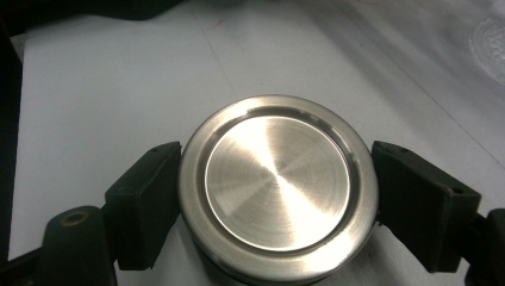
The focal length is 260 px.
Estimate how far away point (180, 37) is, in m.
0.160
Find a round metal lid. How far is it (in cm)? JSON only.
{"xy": [278, 182], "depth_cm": 8.0}
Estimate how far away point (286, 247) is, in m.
0.070
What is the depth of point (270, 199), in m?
0.077
